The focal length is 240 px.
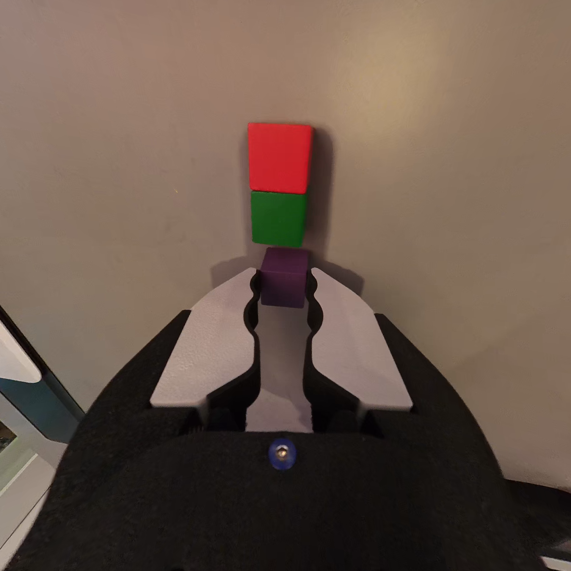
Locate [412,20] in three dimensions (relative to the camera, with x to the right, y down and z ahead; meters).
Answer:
(0.048, -0.100, 0.090)

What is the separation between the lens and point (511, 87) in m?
0.10

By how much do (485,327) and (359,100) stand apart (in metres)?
0.15

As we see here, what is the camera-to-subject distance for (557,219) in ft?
0.38

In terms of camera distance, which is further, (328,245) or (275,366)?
(275,366)

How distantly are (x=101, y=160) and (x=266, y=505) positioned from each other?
17.6cm

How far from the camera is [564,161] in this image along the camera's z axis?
0.10 m

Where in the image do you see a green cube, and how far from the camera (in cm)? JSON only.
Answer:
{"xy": [278, 219], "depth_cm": 11.3}

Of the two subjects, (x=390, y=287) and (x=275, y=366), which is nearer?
(x=390, y=287)

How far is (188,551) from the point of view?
3.8cm

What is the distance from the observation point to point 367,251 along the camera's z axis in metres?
0.14

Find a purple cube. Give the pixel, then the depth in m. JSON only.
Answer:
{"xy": [283, 278], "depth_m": 0.123}

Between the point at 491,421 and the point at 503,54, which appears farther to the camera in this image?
the point at 491,421

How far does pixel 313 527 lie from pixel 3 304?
1.035 ft

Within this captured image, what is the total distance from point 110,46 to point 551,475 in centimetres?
44.8

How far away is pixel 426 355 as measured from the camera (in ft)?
0.57

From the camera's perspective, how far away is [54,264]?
0.18 metres

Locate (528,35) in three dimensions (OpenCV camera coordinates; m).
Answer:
(0.089, -0.092, 0.088)

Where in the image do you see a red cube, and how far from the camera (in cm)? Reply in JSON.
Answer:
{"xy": [279, 157], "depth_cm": 9.9}

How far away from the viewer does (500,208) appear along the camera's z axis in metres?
0.12
